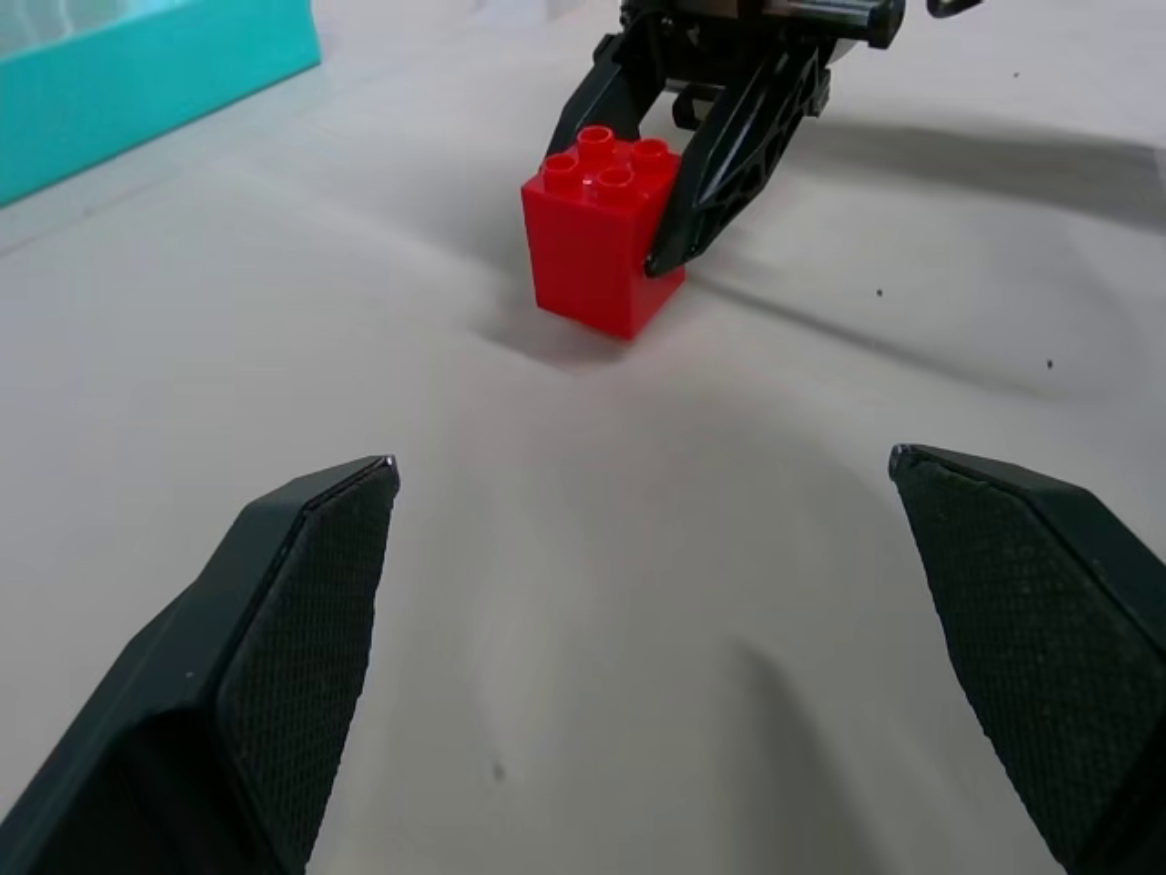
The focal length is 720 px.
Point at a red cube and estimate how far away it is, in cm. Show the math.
Location: (602, 226)
Endpoints: (597, 124), (607, 334)
Size in pixels = sqrt((607 - 597)^2 + (334 - 124)^2) = 210 px
Physical size: about 5.3 cm
Depth = focal length * physical size / size in pixels = 720 * 5.3 / 210 = 18.2 cm
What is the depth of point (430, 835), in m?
0.10
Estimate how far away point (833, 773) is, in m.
0.11
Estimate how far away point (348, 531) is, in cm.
8.4
